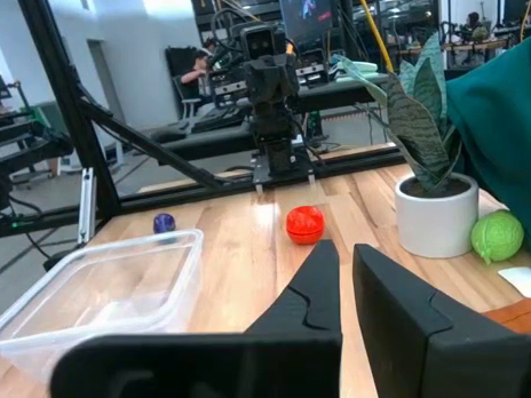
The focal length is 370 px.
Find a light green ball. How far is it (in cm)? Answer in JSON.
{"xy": [498, 237], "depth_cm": 39.5}
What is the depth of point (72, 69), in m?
0.687
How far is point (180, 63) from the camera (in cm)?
492.2
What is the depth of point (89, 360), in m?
0.036
